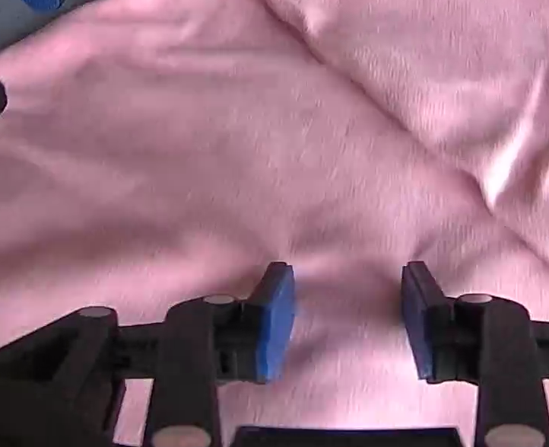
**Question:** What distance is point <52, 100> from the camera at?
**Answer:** 8.1 in

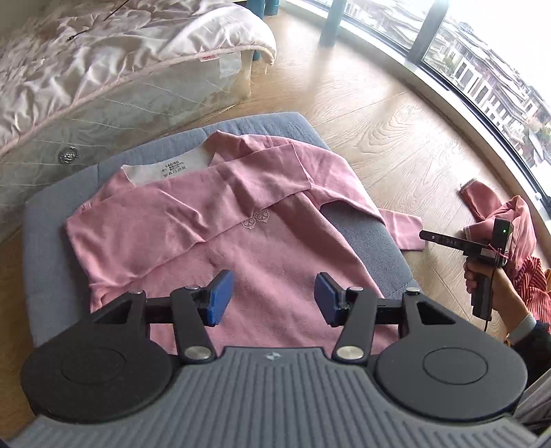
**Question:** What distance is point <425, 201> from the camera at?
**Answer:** 22.9 in

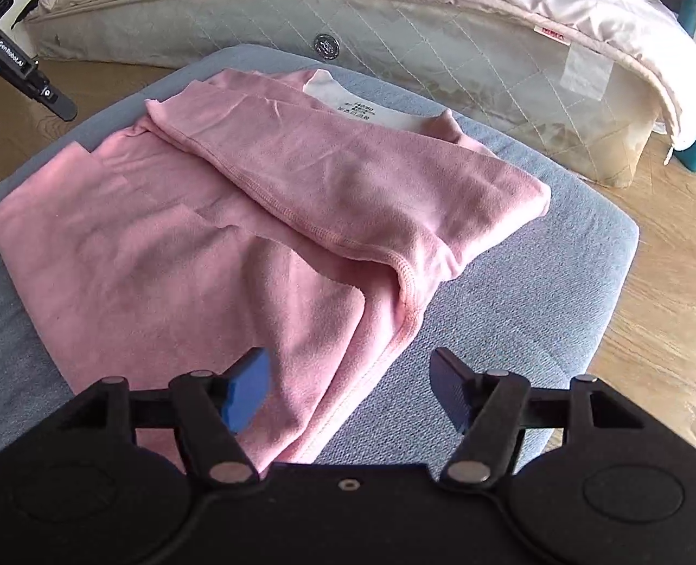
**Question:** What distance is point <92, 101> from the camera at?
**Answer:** 26.3 in

